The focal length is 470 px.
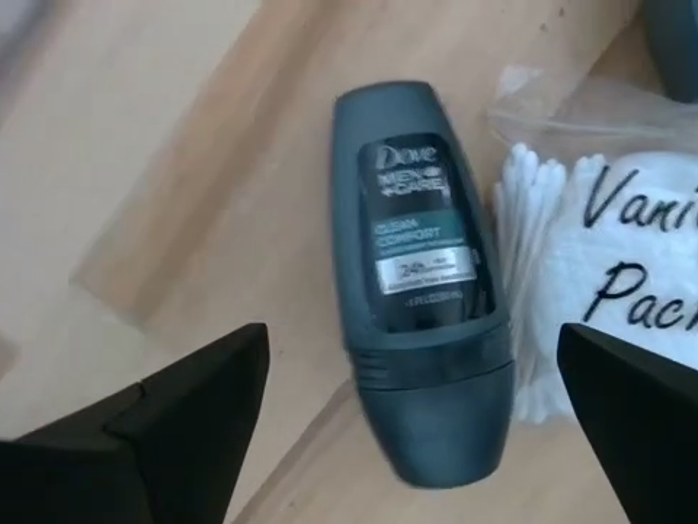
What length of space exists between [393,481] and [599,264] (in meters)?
0.10

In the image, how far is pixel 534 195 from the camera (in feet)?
0.45

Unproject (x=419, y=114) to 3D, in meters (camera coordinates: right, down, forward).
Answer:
(0.019, -0.040, 0.126)

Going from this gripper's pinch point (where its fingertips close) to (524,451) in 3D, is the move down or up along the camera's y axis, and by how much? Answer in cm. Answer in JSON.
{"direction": "down", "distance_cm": 4.7}

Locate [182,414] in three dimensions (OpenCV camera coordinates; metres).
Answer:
(-0.024, 0.022, 0.070)

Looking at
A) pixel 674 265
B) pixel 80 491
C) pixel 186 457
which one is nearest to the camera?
pixel 80 491

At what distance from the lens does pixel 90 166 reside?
152 millimetres

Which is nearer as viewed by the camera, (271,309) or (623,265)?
(623,265)

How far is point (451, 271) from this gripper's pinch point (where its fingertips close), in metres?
0.02

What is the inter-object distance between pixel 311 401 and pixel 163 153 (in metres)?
0.09

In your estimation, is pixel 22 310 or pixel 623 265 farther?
pixel 22 310

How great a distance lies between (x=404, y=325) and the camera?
11.6cm

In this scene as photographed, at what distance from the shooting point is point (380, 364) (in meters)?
0.12

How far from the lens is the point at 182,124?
0.15m

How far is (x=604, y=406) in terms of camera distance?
8.7 centimetres

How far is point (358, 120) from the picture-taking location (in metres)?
0.13

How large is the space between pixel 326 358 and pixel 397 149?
0.07 m

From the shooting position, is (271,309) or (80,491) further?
(271,309)

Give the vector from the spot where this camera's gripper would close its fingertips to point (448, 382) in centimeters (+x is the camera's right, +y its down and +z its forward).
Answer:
(0.9, 1.0, 0.7)

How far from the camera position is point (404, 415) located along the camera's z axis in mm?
118

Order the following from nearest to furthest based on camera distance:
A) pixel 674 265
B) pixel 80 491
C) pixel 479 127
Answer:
1. pixel 80 491
2. pixel 674 265
3. pixel 479 127

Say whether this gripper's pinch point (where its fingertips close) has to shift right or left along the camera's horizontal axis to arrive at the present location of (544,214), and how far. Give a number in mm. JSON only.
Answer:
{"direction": "right", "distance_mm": 41}

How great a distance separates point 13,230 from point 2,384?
0.05 metres

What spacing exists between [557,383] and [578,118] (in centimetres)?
8.3

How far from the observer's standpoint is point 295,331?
0.16 m

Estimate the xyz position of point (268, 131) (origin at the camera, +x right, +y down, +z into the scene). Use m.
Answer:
(-0.025, -0.041, 0.149)

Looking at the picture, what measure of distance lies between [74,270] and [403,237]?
0.359 feet
